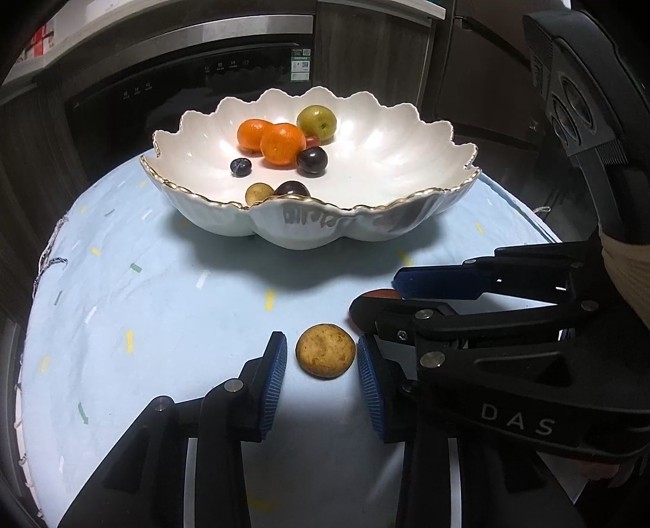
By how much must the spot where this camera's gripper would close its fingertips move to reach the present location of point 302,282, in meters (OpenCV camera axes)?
(-0.012, -0.031, 0.023)

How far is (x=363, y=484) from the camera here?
83 mm

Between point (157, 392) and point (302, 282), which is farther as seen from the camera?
point (302, 282)

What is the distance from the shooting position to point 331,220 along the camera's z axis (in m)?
0.106

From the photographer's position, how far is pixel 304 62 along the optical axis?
0.397 m

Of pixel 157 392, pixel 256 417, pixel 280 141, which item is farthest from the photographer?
pixel 280 141

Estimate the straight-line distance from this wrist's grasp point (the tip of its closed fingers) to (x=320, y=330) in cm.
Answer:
2.1

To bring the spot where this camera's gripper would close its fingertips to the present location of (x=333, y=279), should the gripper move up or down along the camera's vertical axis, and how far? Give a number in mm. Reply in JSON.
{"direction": "up", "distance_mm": 33}

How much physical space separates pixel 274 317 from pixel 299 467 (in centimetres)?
8.2

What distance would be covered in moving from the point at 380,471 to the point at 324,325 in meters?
0.077

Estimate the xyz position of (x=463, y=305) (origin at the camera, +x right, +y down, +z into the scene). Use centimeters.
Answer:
(9.4, 1.9, 14.6)

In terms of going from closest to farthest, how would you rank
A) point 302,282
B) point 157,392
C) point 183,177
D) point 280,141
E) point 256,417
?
point 256,417 → point 157,392 → point 302,282 → point 183,177 → point 280,141

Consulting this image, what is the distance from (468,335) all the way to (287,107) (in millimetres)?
326

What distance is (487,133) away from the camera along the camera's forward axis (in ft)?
1.841

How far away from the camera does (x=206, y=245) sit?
0.170 metres

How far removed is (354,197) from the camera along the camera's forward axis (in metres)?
0.202

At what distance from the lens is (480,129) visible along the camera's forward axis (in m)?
0.546

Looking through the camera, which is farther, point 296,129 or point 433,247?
point 296,129

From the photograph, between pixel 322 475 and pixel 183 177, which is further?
pixel 183 177

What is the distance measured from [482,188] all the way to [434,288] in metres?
0.212

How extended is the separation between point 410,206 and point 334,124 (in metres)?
0.213

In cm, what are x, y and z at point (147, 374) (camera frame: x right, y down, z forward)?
(-9.7, 5.5, 10.6)

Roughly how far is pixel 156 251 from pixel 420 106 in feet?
2.455

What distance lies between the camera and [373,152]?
261 mm

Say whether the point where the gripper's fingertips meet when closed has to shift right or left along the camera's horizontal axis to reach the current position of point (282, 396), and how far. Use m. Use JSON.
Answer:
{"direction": "left", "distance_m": 0.018}

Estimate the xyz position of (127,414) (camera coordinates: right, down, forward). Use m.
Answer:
(-0.105, 0.075, 0.089)

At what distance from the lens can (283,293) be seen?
0.485 ft
